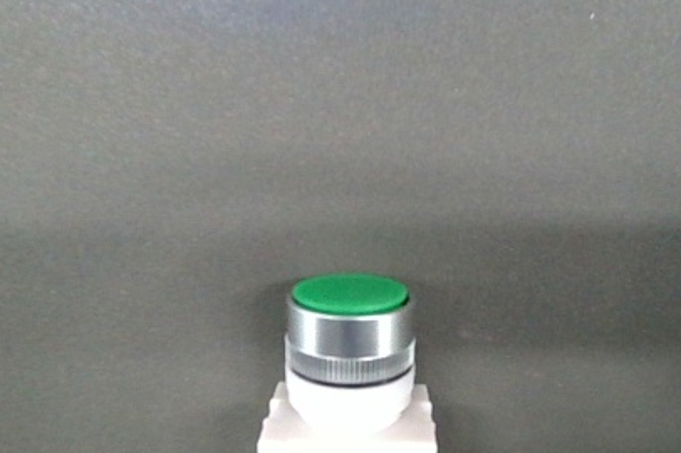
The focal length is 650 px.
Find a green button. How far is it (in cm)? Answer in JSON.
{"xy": [346, 296], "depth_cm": 13.6}
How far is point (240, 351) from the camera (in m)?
0.155
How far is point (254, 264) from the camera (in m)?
0.149
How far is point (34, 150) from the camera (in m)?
0.139
